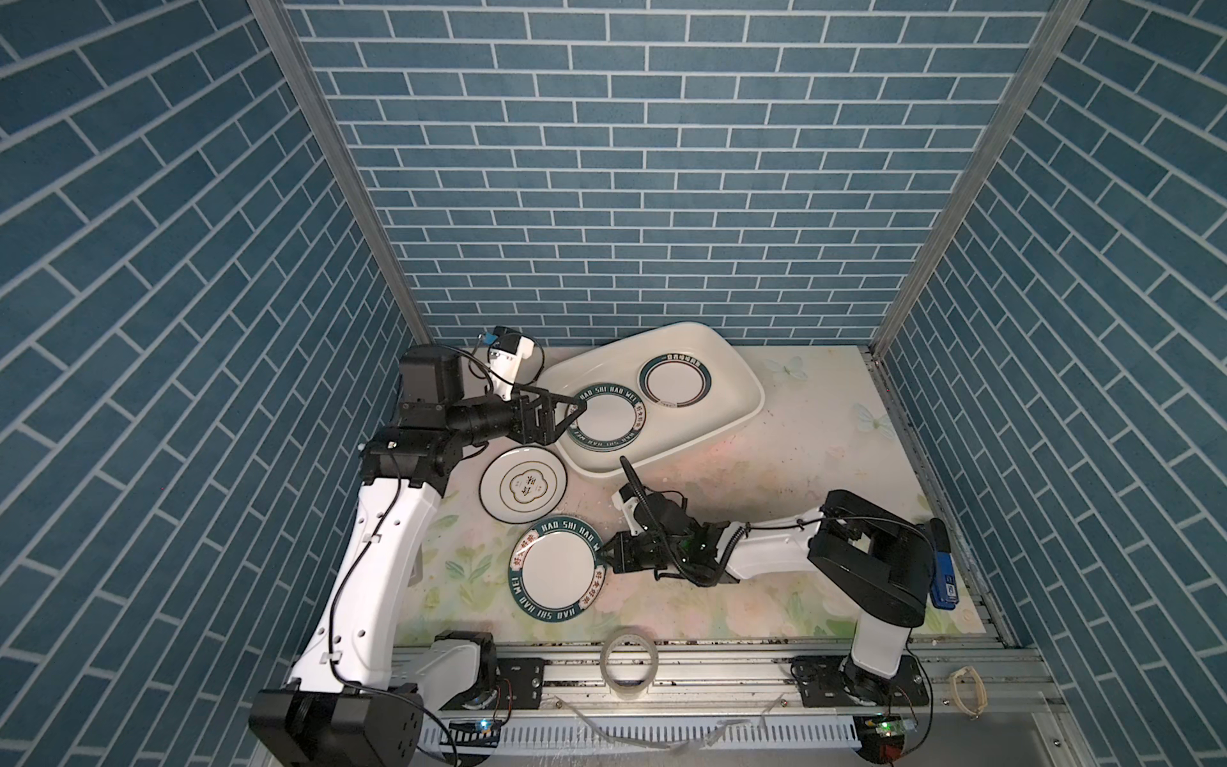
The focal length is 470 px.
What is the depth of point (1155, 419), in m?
0.598
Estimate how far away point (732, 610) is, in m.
0.827
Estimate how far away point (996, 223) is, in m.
0.877
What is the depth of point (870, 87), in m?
0.804
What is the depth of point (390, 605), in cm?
42.2
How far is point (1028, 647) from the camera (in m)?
0.807
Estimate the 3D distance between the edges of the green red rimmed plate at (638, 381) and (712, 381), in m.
0.181
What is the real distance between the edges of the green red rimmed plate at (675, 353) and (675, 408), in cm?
15.8
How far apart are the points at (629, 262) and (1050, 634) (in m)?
1.021
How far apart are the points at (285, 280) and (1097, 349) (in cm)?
123.9
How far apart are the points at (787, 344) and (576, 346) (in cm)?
56.8
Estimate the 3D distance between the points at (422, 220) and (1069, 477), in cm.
124.8
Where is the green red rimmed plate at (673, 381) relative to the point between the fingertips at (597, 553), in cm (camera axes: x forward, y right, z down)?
31.0, 16.3, -31.8
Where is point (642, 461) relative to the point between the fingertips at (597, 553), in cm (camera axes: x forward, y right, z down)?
6.4, 8.3, -15.6
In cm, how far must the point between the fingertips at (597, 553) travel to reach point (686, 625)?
19.6
